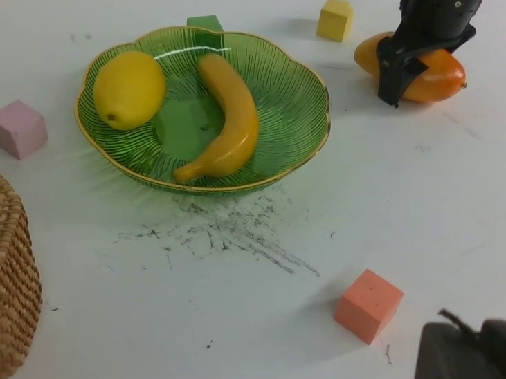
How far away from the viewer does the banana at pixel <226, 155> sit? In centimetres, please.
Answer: 57.1 centimetres
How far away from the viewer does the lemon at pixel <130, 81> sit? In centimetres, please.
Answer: 58.6 centimetres
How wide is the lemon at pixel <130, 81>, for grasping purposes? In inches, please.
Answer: 3.0 inches
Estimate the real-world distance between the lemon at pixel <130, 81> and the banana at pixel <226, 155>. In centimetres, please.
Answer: 11.5 centimetres
